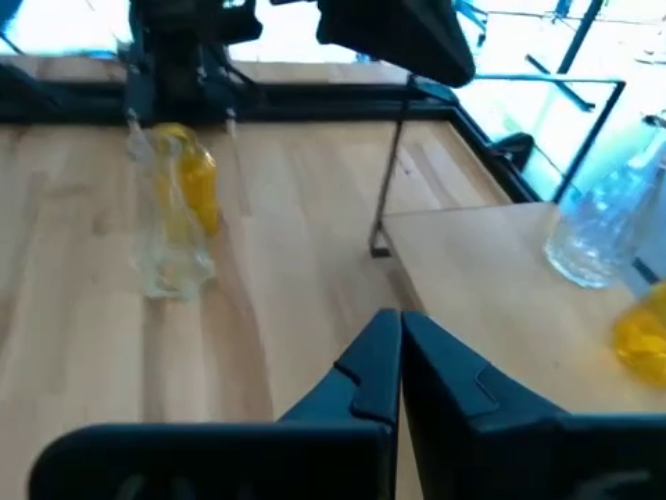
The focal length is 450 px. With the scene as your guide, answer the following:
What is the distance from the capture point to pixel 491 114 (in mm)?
636

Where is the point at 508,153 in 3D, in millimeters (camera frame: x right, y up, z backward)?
(226, 124, -567)

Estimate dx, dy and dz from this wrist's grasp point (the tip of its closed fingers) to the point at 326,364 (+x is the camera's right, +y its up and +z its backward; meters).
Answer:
(-0.021, -0.070, -0.242)

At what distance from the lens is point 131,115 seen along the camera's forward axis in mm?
508

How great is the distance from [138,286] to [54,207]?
5.17 inches

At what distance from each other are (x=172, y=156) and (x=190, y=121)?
0.255 metres

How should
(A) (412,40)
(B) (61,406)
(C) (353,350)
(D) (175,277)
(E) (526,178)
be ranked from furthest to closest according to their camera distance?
1. (E) (526,178)
2. (D) (175,277)
3. (B) (61,406)
4. (A) (412,40)
5. (C) (353,350)

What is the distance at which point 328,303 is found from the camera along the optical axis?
1.285 ft

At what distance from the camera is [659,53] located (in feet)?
11.724

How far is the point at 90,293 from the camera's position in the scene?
0.370 meters

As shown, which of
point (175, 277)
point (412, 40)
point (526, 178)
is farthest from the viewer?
point (526, 178)

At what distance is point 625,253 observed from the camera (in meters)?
0.358

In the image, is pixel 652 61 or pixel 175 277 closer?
pixel 175 277

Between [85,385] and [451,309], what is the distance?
269 mm

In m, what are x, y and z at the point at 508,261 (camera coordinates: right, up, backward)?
(0.156, -0.010, -0.391)

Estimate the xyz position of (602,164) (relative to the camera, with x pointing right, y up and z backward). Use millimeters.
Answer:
(1438, 455, -2308)

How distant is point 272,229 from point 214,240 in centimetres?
5.6

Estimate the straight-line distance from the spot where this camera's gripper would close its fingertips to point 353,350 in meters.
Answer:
0.031

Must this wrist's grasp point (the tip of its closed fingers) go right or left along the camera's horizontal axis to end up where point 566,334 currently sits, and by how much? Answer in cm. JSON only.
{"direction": "right", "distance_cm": 16.7}

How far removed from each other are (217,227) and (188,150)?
88 mm

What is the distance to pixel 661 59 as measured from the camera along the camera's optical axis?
3.509m

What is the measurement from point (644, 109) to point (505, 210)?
3227mm

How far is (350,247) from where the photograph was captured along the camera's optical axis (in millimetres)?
443

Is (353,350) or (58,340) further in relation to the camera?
(58,340)

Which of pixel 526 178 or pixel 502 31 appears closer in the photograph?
pixel 526 178

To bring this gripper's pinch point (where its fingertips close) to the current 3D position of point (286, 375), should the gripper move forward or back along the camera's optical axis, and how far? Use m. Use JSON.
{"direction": "forward", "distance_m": 0.231}

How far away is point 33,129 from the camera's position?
1.679 ft
